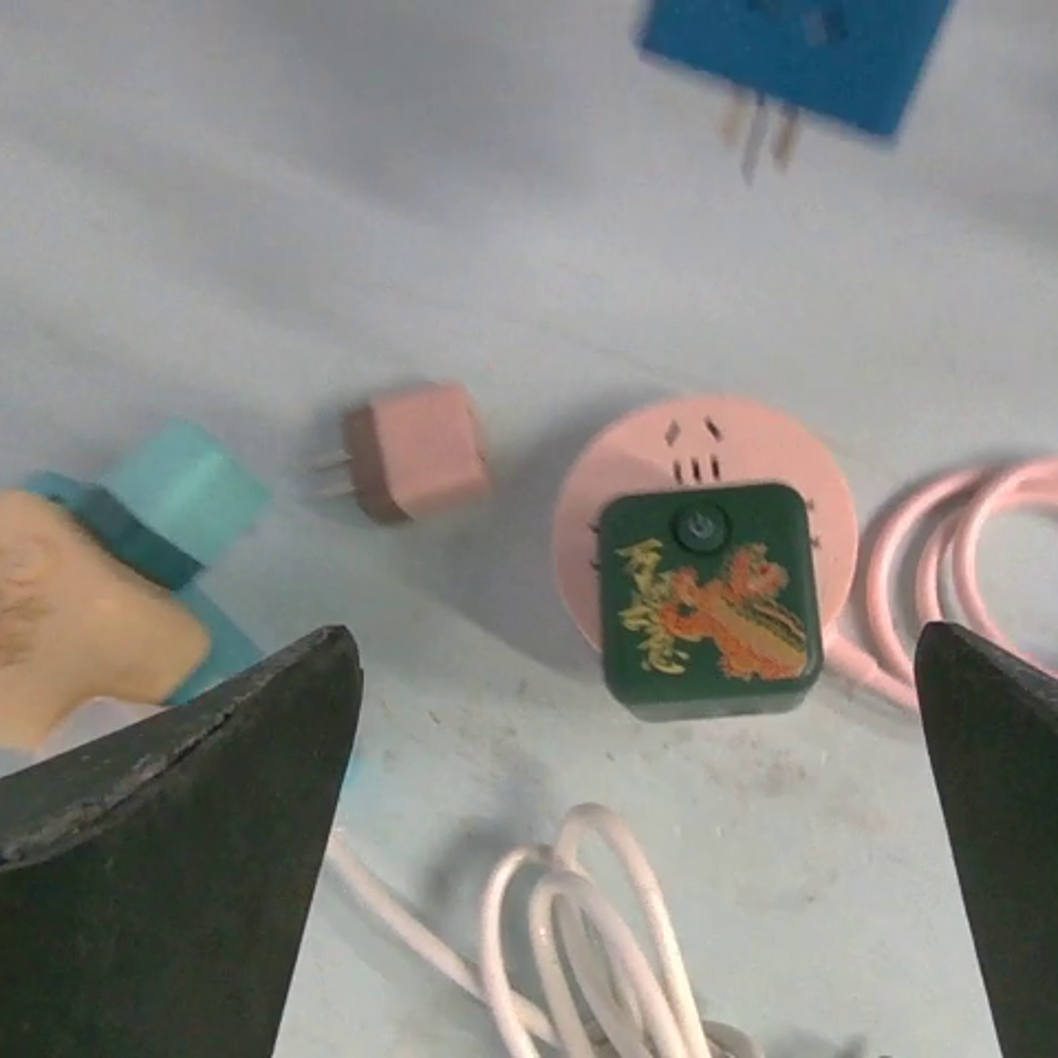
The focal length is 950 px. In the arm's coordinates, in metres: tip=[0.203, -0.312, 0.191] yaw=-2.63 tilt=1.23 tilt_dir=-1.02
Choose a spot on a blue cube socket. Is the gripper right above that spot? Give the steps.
Blue cube socket: at (829, 56)
Going straight down, the gripper lands at: (696, 763)
Gap right in the image ≈ 0.038 m
Gap up in the image ≈ 0.121 m
Image right, in the arm's axes = (cos(yaw), sin(yaw)) = (cos(-2.63), sin(-2.63)) = (-0.872, -0.490)
Image up, in the arm's axes = (-sin(yaw), cos(yaw)) = (0.490, -0.872)
Move = gap right × image right + gap up × image up = 0.038 × (-0.872, -0.490) + 0.121 × (0.490, -0.872) = (0.026, -0.124) m
New position = tip + move = (0.203, -0.312) + (0.026, -0.124) = (0.229, -0.436) m
Distance to move = √(0.026² + (-0.124)²) = 0.127 m
Lined up (within 0.02 m)? 0.127 ≥ 0.02, so no
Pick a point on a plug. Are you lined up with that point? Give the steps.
Plug: at (415, 457)
Going straight down, the gripper lands at: (696, 763)
Gap right in the image ≈ -0.095 m
Gap up in the image ≈ 0.103 m
Image right, in the arm's axes = (cos(yaw), sin(yaw)) = (cos(-2.63), sin(-2.63)) = (-0.872, -0.490)
Image up, in the arm's axes = (-sin(yaw), cos(yaw)) = (0.490, -0.872)
Move = gap right × image right + gap up × image up = -0.095 × (-0.872, -0.490) + 0.103 × (0.490, -0.872) = (0.133, -0.043) m
New position = tip + move = (0.203, -0.312) + (0.133, -0.043) = (0.336, -0.355) m
Distance to move = √(0.133² + (-0.043)²) = 0.140 m
Lined up (within 0.02 m)? 0.140 ≥ 0.02, so no
